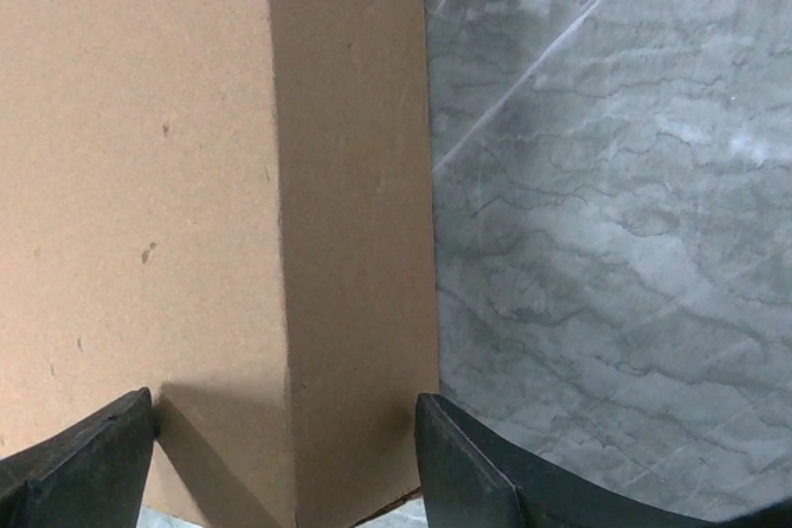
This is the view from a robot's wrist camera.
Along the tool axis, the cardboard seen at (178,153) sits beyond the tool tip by 0.04 m.
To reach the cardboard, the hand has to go left.
